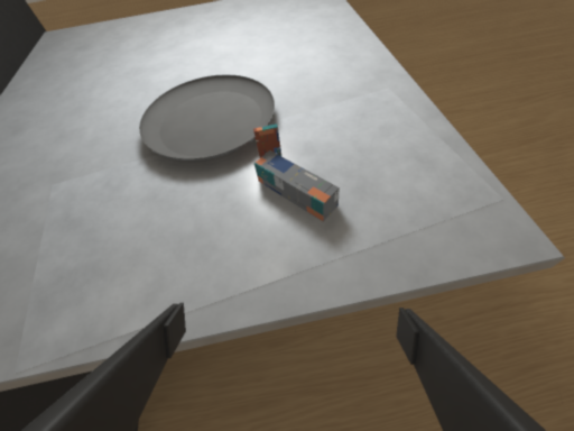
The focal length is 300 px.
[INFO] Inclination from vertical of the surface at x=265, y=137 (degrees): 0
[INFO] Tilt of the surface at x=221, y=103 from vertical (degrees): 90
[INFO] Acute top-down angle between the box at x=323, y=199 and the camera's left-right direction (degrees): 41
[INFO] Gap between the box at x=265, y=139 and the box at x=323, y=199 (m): 0.009
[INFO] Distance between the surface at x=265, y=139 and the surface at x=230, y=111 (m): 0.174
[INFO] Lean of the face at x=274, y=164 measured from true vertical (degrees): 90
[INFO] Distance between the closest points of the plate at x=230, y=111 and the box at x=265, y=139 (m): 0.030
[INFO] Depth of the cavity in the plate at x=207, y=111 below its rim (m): 0.021
